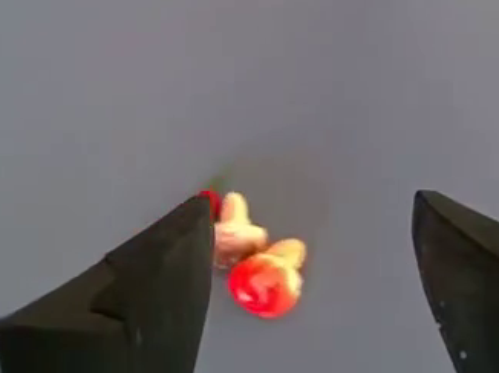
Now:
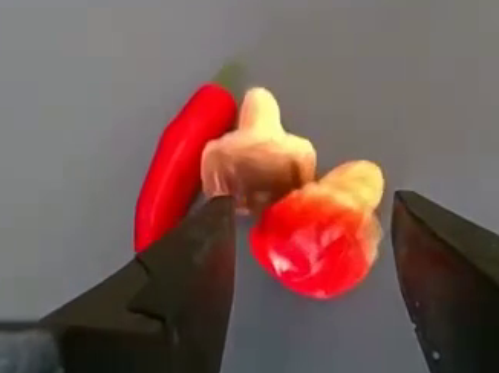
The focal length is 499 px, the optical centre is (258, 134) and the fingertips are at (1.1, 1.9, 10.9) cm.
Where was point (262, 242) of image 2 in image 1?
[231, 283]
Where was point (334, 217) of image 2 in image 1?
[273, 271]
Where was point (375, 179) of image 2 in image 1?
[299, 250]
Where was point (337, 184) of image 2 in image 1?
[276, 252]
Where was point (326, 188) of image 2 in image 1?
[269, 254]
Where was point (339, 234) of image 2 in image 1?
[276, 280]
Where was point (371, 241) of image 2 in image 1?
[295, 285]
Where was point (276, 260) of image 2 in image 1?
[240, 294]
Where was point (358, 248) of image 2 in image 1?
[288, 288]
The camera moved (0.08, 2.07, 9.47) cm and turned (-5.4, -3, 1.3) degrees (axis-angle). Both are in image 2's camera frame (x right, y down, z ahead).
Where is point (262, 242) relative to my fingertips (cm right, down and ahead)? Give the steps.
In image 1: (231, 283)
Lens distortion: small
With the camera's turn undone = (231, 283) rotated by (5.4, 3, -1.3) degrees = (260, 233)
Shift in y = 233 - 242 = -9 px, too small to triangulate
Depth ≈ 10.9 cm
Right of the camera = (x - centre x) × depth / focal length = (262 - 258) × 10.9 / 499 = 0.1 cm
Down from the camera = (y - centre y) × depth / focal length = (242 - 134) × 10.9 / 499 = 2.4 cm
Offset = (right, down, depth) - fingertips = (0.1, 2.4, 10.9) - (1.1, 1.9, 10.9) = (-1.0, 0.5, 0.0) cm
If I closed now, would that point be between the fingertips? yes
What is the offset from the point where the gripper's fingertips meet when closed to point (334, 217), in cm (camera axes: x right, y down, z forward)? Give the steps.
In image 1: (273, 271)
Lens distortion: small
With the camera's turn undone = (273, 271) rotated by (5.4, 3, -1.3) degrees = (301, 221)
Shift in x = 301 - 334 = -33 px
Pixels from centre = 301 - 258 = 43 px
Depth = (focal length × move right - pixels from centre × move ahead) / shift = (499 × 0.08 - 43 × 9.47) / (-33) = (39.92 - 407.21) / (-33) = -367.29 / (-33) = 11.1 cm
Right of the camera = (x - centre x) × depth / focal length = (334 - 258) × 11.1 / 499 = 1.7 cm
Down from the camera = (y - centre y) × depth / focal length = (217 - 134) × 11.1 / 499 = 1.8 cm
Offset = (right, down, depth) - fingertips = (1.7, 1.8, 11.1) - (1.1, 1.9, 10.9) = (0.6, -0.1, 0.2) cm
If I closed now, would that point be between the fingertips? yes
